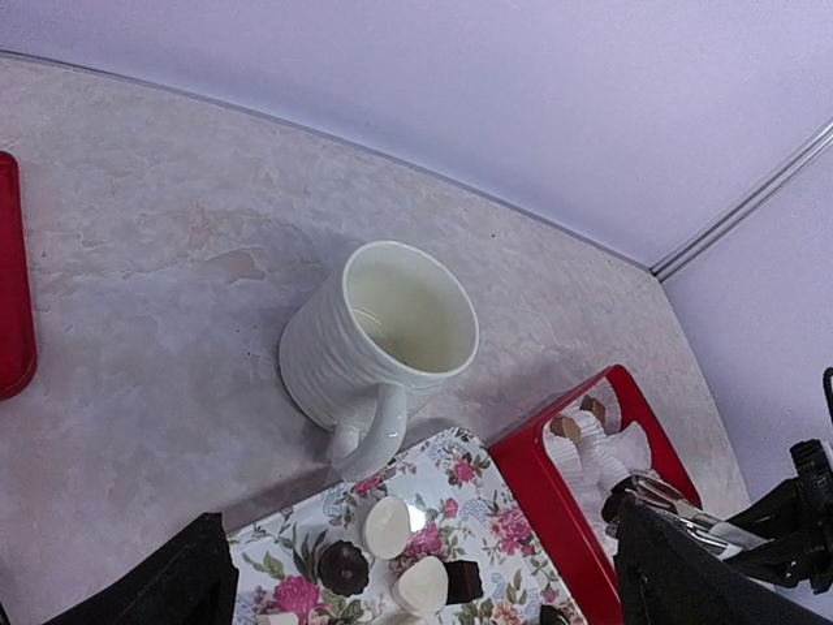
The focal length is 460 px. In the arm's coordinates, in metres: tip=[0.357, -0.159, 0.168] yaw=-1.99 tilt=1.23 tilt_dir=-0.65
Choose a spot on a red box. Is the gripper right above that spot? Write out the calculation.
Red box: pixel (551, 508)
Going straight down, the gripper lands at: (254, 585)
Offset right in the picture ~ 0.183 m
Offset up in the picture ~ 0.059 m
Picture right, in the arm's axes = (cos(yaw), sin(yaw)) = (cos(-1.99), sin(-1.99)) = (-0.407, -0.913)
Picture up, in the arm's axes = (-sin(yaw), cos(yaw)) = (0.913, -0.407)
Move = offset right * picture right + offset up * picture up = 0.183 * (-0.407, -0.913) + 0.059 * (0.913, -0.407) = (-0.021, -0.191) m
Goal = tip + move = (0.357, -0.159) + (-0.021, -0.191) = (0.336, -0.350) m
Distance to move = sqrt((-0.021)**2 + (-0.191)**2) = 0.192 m
Lined up (within 0.02 m)? 0.192 >= 0.02, so no
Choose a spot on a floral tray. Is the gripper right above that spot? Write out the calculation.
Floral tray: pixel (466, 517)
Going straight down, the gripper lands at: (254, 585)
Offset right in the picture ~ 0.138 m
Offset up in the picture ~ 0.059 m
Picture right, in the arm's axes = (cos(yaw), sin(yaw)) = (cos(-1.99), sin(-1.99)) = (-0.407, -0.913)
Picture up, in the arm's axes = (-sin(yaw), cos(yaw)) = (0.913, -0.407)
Move = offset right * picture right + offset up * picture up = 0.138 * (-0.407, -0.913) + 0.059 * (0.913, -0.407) = (-0.002, -0.150) m
Goal = tip + move = (0.357, -0.159) + (-0.002, -0.150) = (0.355, -0.309) m
Distance to move = sqrt((-0.002)**2 + (-0.150)**2) = 0.150 m
Lined up (within 0.02 m)? 0.150 >= 0.02, so no
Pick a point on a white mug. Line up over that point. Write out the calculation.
White mug: pixel (388, 328)
Going straight down, the gripper lands at: (254, 585)
Offset right in the picture ~ 0.057 m
Offset up in the picture ~ 0.169 m
Picture right, in the arm's axes = (cos(yaw), sin(yaw)) = (cos(-1.99), sin(-1.99)) = (-0.407, -0.913)
Picture up, in the arm's axes = (-sin(yaw), cos(yaw)) = (0.913, -0.407)
Move = offset right * picture right + offset up * picture up = 0.057 * (-0.407, -0.913) + 0.169 * (0.913, -0.407) = (0.131, -0.121) m
Goal = tip + move = (0.357, -0.159) + (0.131, -0.121) = (0.488, -0.280) m
Distance to move = sqrt(0.131**2 + (-0.121)**2) = 0.178 m
Already lined up (within 0.02 m)? 0.178 >= 0.02, so no
